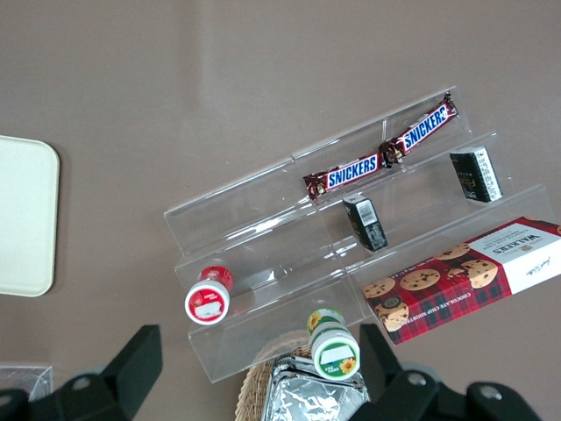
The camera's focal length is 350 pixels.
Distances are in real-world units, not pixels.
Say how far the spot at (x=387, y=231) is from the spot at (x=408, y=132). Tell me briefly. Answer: 0.172 meters
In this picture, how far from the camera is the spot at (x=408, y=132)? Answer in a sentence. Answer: The spot at (x=408, y=132) sits about 0.507 meters away.
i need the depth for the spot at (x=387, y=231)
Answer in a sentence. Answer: Its depth is about 0.590 meters.
